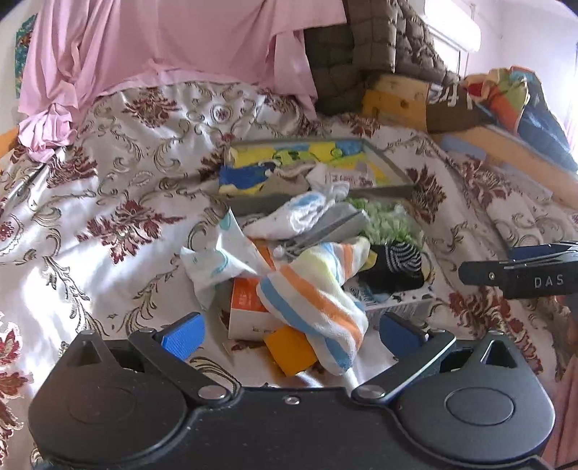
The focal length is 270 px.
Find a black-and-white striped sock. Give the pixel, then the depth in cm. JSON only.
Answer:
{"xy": [401, 259], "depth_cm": 29.2}

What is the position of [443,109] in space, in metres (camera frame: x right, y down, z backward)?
(0.383, -0.356, -0.538)

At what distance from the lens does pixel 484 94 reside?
44.7cm

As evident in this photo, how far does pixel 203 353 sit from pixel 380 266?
0.668 feet

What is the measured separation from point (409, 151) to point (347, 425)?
63.6 centimetres

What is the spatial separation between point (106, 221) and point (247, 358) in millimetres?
305

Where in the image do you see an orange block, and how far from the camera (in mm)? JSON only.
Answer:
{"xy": [289, 349], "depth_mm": 211}

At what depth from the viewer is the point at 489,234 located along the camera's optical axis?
371mm

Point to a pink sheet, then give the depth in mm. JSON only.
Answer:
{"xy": [163, 47], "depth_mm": 685}

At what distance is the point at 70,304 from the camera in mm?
202

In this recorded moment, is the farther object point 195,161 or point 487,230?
point 195,161

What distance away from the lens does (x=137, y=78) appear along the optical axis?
599mm

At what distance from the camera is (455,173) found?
1.503ft

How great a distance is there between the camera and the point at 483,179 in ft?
1.362

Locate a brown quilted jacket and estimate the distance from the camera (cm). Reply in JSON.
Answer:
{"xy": [365, 43], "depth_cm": 62.1}

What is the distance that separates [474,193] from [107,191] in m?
0.696

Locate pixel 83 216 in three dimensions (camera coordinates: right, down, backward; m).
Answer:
(-0.313, -0.049, -0.313)

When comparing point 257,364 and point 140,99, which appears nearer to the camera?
point 257,364

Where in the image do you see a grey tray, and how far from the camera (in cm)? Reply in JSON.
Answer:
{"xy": [394, 168], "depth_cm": 53.6}

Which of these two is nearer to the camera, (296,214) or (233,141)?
(296,214)

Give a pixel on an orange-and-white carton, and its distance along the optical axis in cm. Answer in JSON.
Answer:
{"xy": [247, 307], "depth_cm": 23.4}

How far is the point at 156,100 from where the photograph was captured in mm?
578

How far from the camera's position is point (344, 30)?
658 mm
